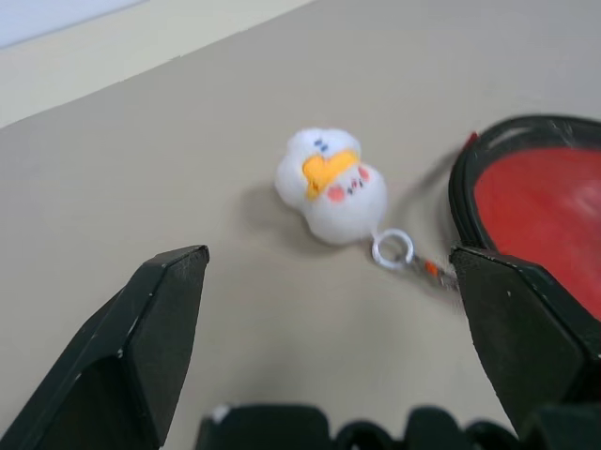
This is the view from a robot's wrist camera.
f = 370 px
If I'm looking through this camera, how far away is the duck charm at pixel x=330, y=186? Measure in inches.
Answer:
7.2 inches.
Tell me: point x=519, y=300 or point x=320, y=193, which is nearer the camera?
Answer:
Point x=519, y=300.
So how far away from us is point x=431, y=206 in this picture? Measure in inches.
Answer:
8.4 inches.
